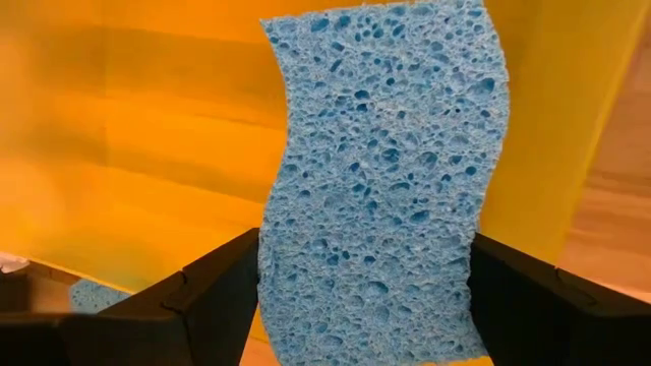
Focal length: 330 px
The gap between the jaw tips and the blue sponge located at column 394, row 71 is about 5.4 cm.
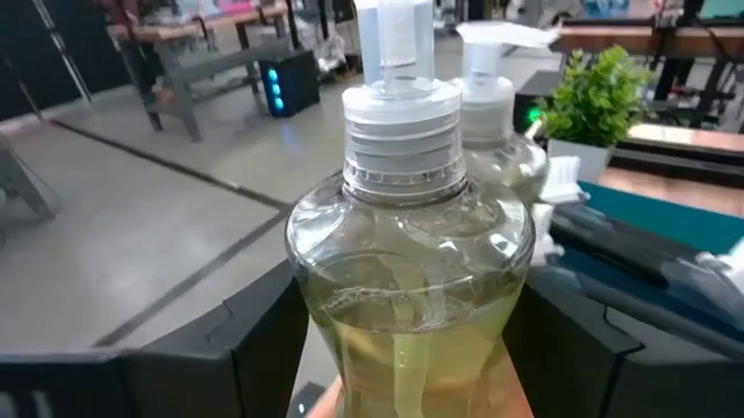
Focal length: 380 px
The gap between the jaw tips and the bottle located at column 412, row 244 is about 3.1 cm.
